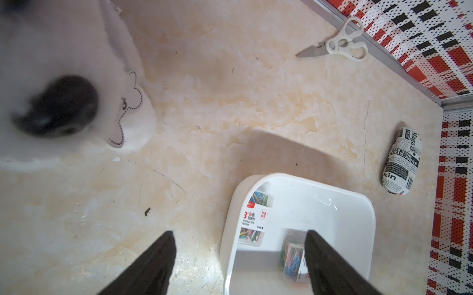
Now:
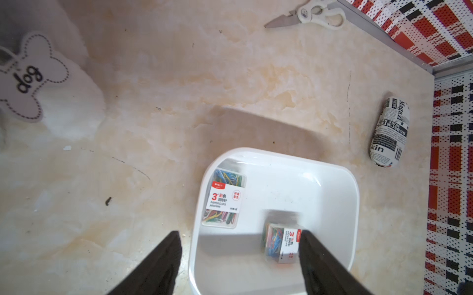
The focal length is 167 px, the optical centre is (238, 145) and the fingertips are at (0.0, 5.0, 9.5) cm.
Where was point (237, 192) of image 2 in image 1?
[264, 212]
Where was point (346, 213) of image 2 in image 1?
[362, 239]
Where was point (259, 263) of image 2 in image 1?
[277, 281]
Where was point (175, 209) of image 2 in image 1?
[205, 223]
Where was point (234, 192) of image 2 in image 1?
[261, 211]
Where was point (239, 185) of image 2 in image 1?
[266, 204]
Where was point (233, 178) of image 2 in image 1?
[261, 197]
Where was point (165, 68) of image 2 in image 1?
[207, 90]
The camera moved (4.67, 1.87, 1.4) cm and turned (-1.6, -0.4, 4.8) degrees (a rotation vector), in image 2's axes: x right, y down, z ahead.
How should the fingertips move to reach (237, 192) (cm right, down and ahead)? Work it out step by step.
In image 1: (264, 212)
Lens distortion: small
Corrected for the turn = (264, 212) rotated by (1.6, 0.4, -4.8) degrees = (270, 204)
Disparity in x = 270 - 237 = 33 px
Pixels from centre = 270 - 238 = 32 px
Depth = (focal length * move right - pixels from centre * move ahead) / disparity = (167 * 4.67 - 32 * 1.4) / 33 = (779.89 - 44.8) / 33 = 735.09 / 33 = 22.3 cm
Right of the camera: about -0.2 cm
Down from the camera: about 5.9 cm
Offset = (right, down, depth) - fingertips = (-0.2, 5.9, 22.3) - (0.0, 5.0, 9.5) = (-0.2, 0.9, 12.8) cm
Between the fingers? no
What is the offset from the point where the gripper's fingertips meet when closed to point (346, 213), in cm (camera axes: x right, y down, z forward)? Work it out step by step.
In image 1: (362, 239)
Lens distortion: small
Corrected for the turn = (362, 239) rotated by (1.6, 0.4, -4.8) degrees = (369, 223)
Disparity in x = 369 - 346 = 23 px
Pixels from centre = 369 - 238 = 131 px
Depth = (focal length * move right - pixels from centre * move ahead) / disparity = (167 * 4.67 - 131 * 1.4) / 23 = (779.89 - 183.4) / 23 = 596.49 / 23 = 25.9 cm
Right of the camera: about 16.8 cm
Down from the camera: about 10.0 cm
Offset = (right, down, depth) - fingertips = (16.8, 10.0, 25.9) - (0.0, 5.0, 9.5) = (16.8, 5.0, 16.4) cm
Between the fingers? no
